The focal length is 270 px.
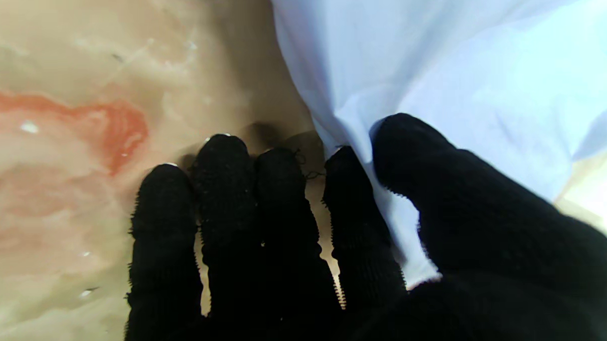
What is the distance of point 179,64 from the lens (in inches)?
3.43

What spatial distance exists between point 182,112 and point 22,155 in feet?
0.149

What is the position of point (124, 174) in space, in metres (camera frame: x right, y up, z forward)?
(-0.063, -0.001, 0.095)

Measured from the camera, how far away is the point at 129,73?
0.266 feet

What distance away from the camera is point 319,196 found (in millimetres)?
156

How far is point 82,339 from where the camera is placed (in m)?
0.116

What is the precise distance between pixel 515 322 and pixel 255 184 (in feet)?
0.276

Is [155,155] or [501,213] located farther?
[155,155]

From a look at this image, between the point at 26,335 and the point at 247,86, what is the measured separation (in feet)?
0.421

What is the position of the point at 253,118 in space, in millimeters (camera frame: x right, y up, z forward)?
(-20, 21, 110)

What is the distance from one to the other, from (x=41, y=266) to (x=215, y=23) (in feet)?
0.338

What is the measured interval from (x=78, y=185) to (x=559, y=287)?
126 mm

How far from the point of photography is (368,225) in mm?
99

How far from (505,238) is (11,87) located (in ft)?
0.399

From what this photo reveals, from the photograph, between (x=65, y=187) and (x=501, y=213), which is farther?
(x=65, y=187)

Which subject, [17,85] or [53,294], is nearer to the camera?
[17,85]

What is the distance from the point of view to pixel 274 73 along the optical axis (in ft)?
0.347

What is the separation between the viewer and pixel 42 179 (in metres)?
0.082

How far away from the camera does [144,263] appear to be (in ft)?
0.279

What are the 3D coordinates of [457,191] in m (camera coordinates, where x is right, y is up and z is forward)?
(0.035, -0.005, 0.063)

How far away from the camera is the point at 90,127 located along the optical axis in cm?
8.3
